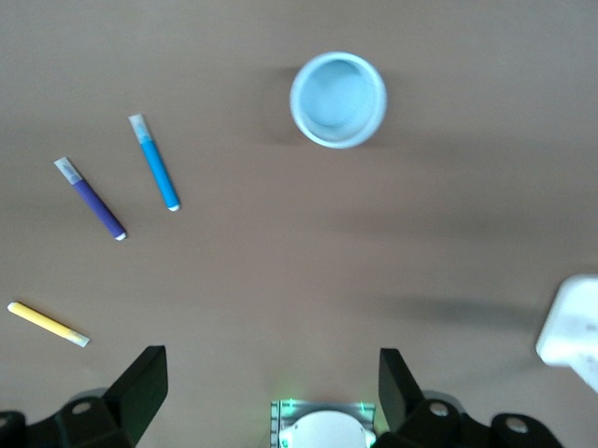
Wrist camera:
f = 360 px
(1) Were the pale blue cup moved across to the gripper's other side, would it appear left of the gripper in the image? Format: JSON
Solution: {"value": "yes"}
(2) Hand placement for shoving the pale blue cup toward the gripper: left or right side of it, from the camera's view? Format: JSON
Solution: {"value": "right"}
